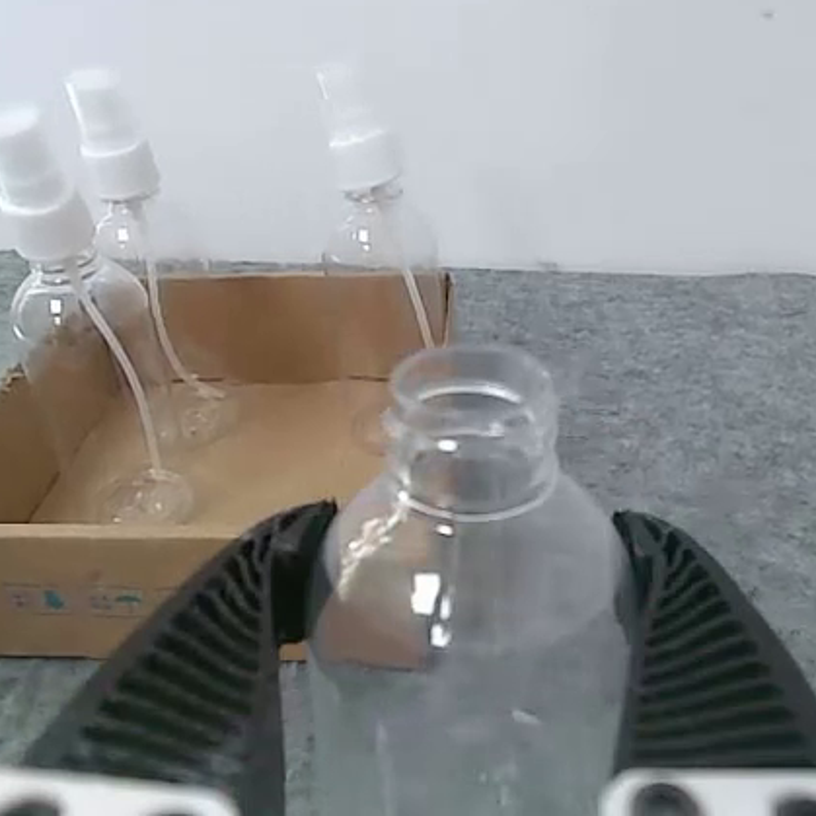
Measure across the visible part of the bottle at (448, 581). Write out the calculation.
Real size ≈ 4.1 cm
Endpoints: (312, 581), (622, 581)
Size in pixels = 622 − 312 = 310 px
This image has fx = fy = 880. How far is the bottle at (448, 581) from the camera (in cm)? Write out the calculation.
Distance = focal length × real size ÷ size in pixels = 880 × 4.1 ÷ 310 = 11.6 cm
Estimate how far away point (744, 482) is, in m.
0.330
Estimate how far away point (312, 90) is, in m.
0.456
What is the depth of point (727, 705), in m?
0.088
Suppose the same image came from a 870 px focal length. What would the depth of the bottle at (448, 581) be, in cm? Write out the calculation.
Distance = focal length × real size ÷ size in pixels = 870 × 4.1 ÷ 310 = 11.5 cm
